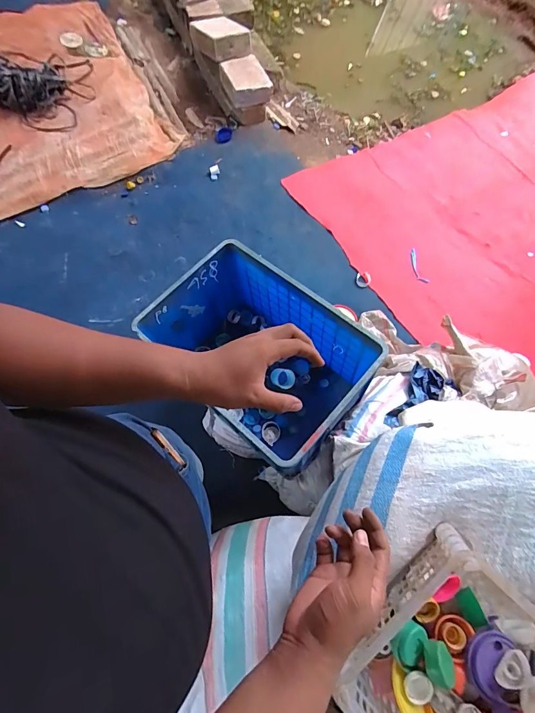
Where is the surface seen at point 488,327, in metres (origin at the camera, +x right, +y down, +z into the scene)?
(1.027, -0.136, 1.703)

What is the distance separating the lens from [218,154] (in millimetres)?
1902

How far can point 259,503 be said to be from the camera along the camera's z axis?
133.5 centimetres

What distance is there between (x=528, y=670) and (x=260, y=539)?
2.103ft

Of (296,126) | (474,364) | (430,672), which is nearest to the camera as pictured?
(430,672)

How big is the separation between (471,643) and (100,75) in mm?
2750

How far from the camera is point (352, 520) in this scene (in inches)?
16.84

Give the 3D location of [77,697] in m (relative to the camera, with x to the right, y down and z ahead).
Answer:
(-0.127, 0.228, 0.244)

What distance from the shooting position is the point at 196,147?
6.402 feet

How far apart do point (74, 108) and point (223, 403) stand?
7.221 feet

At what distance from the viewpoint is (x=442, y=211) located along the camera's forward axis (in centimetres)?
204.6

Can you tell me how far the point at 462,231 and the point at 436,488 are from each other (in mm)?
1812

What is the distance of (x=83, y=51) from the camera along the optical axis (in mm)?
2049

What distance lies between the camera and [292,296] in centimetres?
113.3

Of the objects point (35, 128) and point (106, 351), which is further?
point (35, 128)

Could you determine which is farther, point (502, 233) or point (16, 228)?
point (502, 233)

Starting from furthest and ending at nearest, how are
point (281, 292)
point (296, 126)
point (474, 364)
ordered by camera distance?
point (296, 126) → point (474, 364) → point (281, 292)

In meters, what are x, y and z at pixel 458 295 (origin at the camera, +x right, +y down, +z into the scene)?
(0.913, -0.291, 1.749)

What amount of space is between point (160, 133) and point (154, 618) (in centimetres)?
225.4

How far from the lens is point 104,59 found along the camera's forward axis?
1993mm

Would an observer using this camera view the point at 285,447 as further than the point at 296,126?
No

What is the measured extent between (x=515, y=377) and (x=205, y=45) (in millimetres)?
2249

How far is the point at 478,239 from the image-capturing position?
200.8 cm
